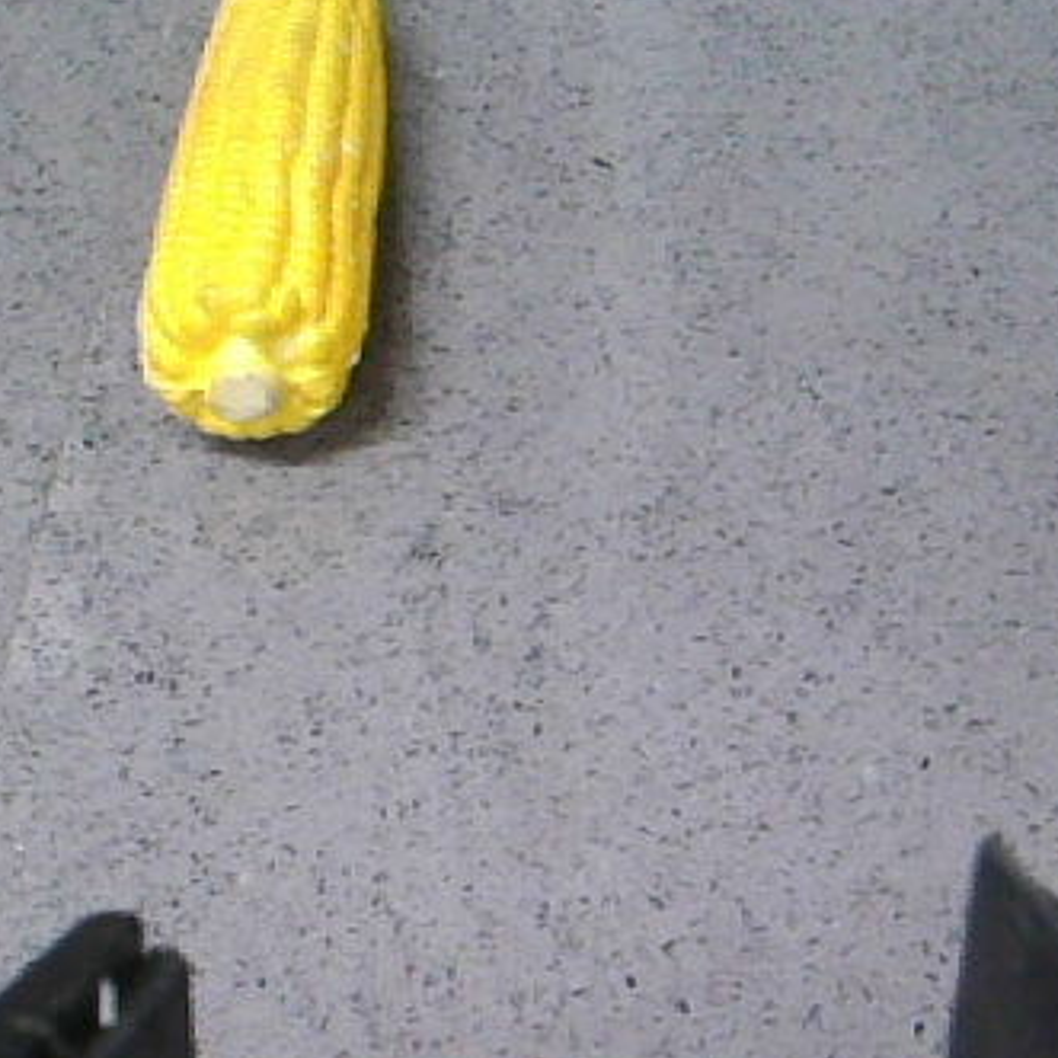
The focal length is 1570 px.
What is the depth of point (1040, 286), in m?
0.388
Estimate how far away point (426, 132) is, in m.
0.423
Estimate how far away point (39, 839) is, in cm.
30.3
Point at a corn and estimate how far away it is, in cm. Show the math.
Pixel: (257, 298)
Endpoints: (175, 156), (378, 185)
Size in pixels = √((378 − 175)² + (185 − 156)²) = 205 px
Actual size ≈ 4.5 cm
Depth = focal length × actual size / size in pixels = 1570 × 4.5 / 205 = 34.5 cm
